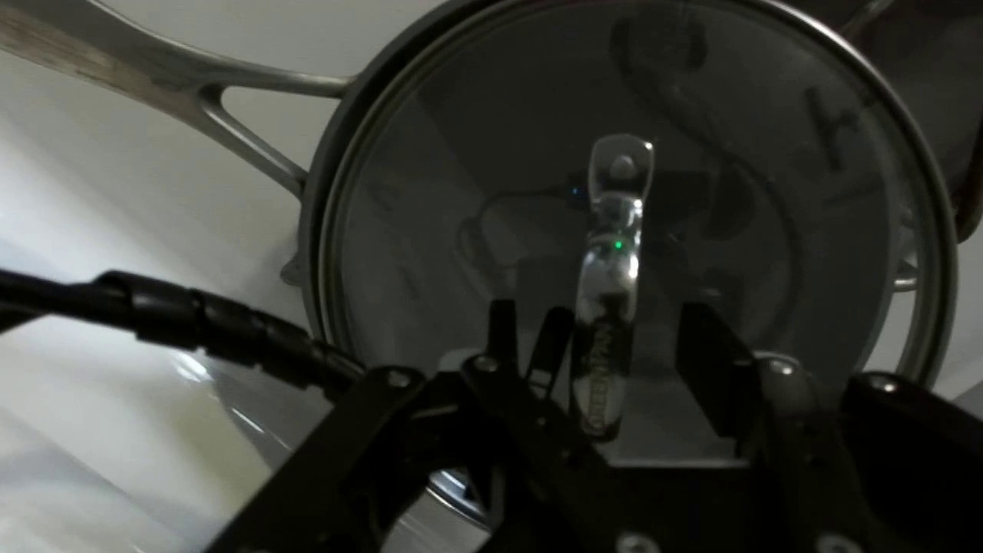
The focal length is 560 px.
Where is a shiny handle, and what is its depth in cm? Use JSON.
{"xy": [623, 156], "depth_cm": 16.1}
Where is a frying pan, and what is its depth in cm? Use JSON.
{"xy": [507, 120], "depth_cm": 18.6}
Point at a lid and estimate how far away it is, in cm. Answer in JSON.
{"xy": [779, 225], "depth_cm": 19.5}
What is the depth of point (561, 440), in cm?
9.2
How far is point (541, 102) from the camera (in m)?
0.184
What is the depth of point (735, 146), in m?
0.187
